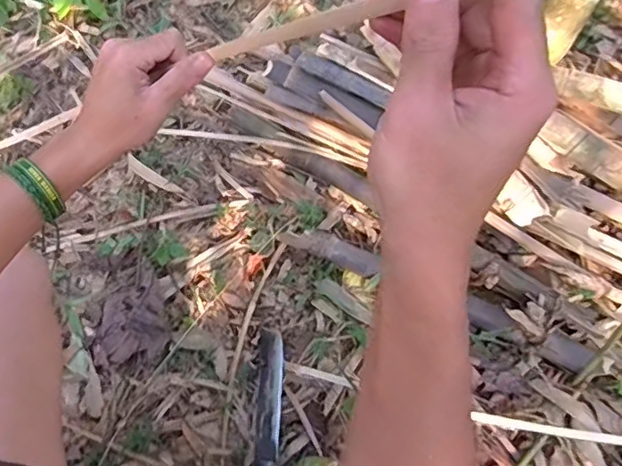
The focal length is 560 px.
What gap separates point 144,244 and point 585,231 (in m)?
0.768

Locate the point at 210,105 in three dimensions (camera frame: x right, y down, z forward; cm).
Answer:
(-21.5, -27.1, 115.4)

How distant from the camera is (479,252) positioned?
0.987 m

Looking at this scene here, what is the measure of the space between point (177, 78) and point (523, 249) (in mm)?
794

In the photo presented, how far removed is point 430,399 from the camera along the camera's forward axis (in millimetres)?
286

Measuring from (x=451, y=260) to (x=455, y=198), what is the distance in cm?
3.0

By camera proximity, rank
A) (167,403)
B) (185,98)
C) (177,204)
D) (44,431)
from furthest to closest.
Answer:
(185,98) > (177,204) > (167,403) > (44,431)

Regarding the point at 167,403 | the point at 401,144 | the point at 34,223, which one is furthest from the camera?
the point at 167,403

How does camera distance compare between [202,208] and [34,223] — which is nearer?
[34,223]

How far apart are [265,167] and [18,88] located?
0.533 meters

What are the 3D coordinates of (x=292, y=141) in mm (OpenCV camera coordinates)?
(-39, -179, 1074)

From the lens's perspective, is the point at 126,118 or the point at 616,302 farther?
the point at 616,302

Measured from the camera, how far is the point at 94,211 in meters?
0.979

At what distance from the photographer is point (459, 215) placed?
0.251m

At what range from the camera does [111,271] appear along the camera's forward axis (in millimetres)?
931

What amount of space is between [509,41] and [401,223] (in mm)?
88

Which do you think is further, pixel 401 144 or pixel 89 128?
pixel 89 128

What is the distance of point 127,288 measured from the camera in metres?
0.909

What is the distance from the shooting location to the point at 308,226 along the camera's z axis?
39.95 inches

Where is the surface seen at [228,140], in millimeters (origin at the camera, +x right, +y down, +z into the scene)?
(-166, -185, 1088)

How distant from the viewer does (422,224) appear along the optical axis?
0.846ft

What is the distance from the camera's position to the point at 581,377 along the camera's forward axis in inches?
38.21

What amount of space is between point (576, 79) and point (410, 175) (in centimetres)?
92.8
